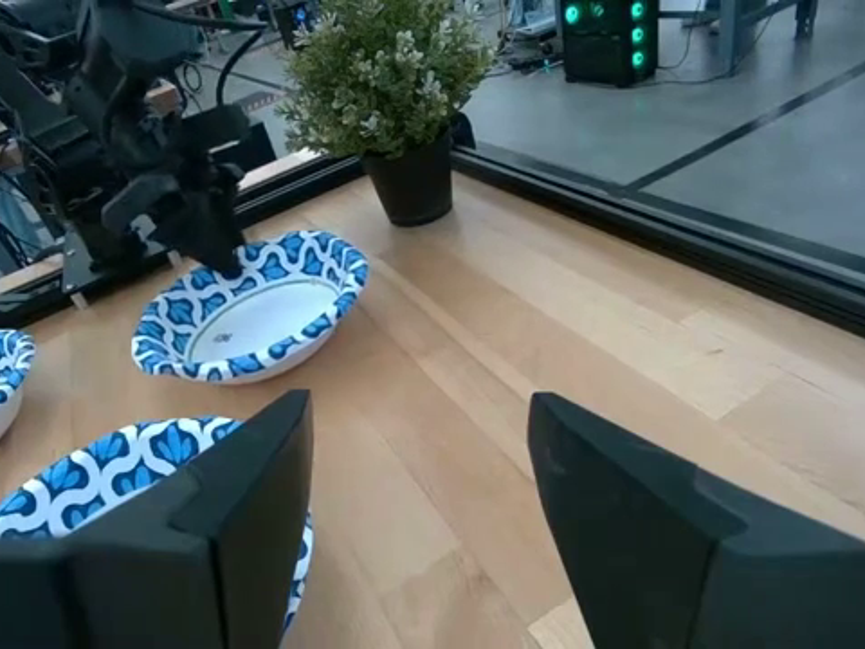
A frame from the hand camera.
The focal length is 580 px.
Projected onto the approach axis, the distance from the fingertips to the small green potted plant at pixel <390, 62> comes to 388 mm.
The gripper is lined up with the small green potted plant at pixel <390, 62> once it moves 0 mm left and 88 mm up.
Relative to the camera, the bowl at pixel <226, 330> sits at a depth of 492 mm.
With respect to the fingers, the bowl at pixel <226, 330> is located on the left.
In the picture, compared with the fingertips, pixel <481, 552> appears lower.
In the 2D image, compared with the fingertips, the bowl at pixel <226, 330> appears higher.
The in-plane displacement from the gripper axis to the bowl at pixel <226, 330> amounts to 137 mm left and 121 mm down.
